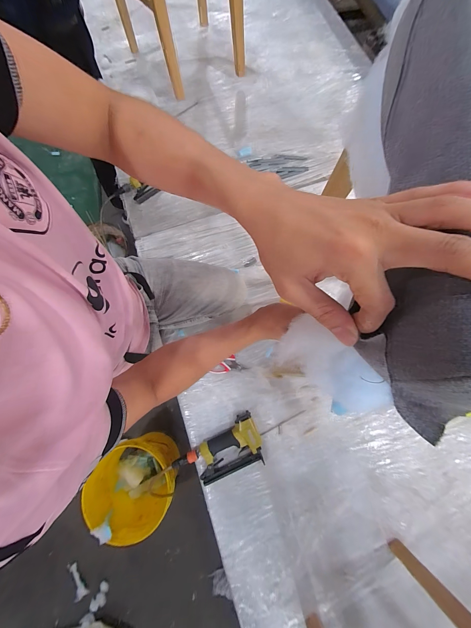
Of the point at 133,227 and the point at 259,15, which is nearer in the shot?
the point at 133,227

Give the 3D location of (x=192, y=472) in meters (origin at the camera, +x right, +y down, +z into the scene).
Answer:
(-0.219, 0.801, 1.279)

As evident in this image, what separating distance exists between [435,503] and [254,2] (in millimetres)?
2054

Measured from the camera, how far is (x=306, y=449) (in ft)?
2.388

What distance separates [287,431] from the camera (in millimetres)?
746

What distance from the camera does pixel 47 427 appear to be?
0.202 m

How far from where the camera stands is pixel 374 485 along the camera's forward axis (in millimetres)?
712

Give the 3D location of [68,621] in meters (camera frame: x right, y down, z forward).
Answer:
(-0.761, 1.398, 1.144)

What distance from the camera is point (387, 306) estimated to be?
162 millimetres

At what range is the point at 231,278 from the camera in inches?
27.81

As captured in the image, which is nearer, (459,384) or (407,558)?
(459,384)

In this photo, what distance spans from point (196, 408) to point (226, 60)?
55.36 inches

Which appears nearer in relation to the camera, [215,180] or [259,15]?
[215,180]

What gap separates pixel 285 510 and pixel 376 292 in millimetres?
769

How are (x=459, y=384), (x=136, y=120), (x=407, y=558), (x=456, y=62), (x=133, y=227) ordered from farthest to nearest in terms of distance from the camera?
(x=133, y=227) → (x=407, y=558) → (x=136, y=120) → (x=456, y=62) → (x=459, y=384)

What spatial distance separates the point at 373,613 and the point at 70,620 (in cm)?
135.2

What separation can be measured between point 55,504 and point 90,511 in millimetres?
1025

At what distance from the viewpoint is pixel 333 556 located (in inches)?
26.54

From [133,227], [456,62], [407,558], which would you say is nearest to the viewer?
[456,62]

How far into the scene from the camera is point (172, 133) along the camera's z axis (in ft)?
0.795

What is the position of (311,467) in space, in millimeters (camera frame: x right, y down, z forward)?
(211, 426, 714)

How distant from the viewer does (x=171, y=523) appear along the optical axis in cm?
117.9

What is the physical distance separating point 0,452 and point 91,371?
0.098 metres
